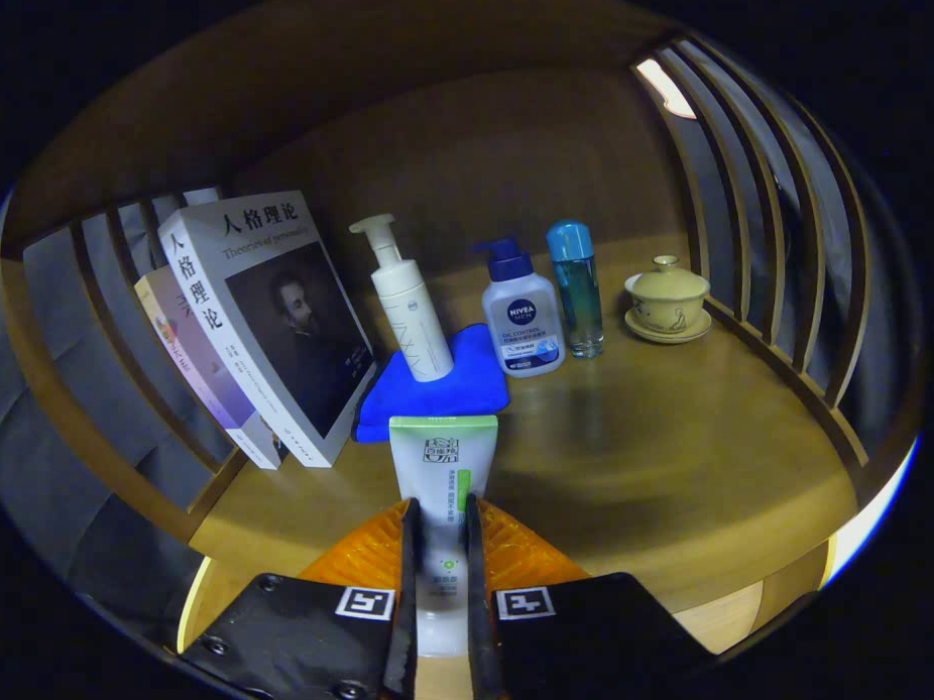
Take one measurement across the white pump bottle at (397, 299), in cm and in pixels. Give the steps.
Real size ≈ 4.3 cm
Endpoints: (381, 307), (426, 288)
Size in pixels = sqrt((426 - 381)^2 + (307 - 288)^2) = 49 px
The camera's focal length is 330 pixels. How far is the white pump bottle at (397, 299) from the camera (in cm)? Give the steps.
Distance = focal length * real size / size in pixels = 330 * 4.3 / 49 = 29.0 cm
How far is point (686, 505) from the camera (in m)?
0.135
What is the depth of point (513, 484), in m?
0.197
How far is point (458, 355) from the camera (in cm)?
33.1
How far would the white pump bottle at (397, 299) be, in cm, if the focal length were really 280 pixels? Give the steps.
Distance = focal length * real size / size in pixels = 280 * 4.3 / 49 = 24.6 cm
